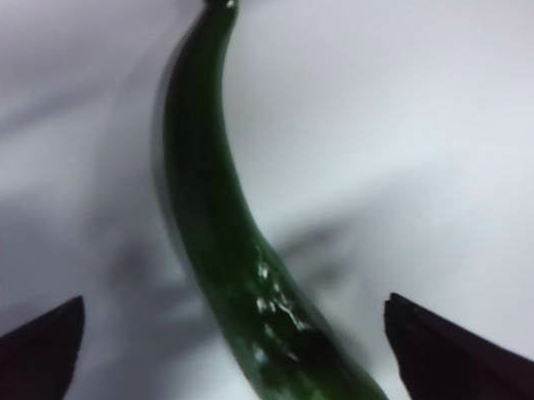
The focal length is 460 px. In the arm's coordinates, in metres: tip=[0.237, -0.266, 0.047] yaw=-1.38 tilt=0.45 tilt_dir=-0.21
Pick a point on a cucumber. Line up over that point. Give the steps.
Cucumber: pixel (233, 249)
Spot straight below the gripper: (235, 310)
Error right in the picture ≈ 0.000 m
Error up in the picture ≈ 0.018 m
Picture right, in the arm's axes = (cos(yaw), sin(yaw)) = (cos(-1.38), sin(-1.38)) = (0.190, -0.982)
Picture up, in the arm's axes = (-sin(yaw), cos(yaw)) = (0.982, 0.190)
Move = error right * picture right + error up * picture up = 0.000 * (0.190, -0.982) + 0.018 * (0.982, 0.190) = (0.018, 0.003) m
Target = tip + move = (0.237, -0.266) + (0.018, 0.003) = (0.255, -0.263) m
Length of the move = sqrt(0.018^2 + 0.003^2) = 0.018 m
Lined up before moving (within 0.02 m)? 0.018 < 0.02, so yes
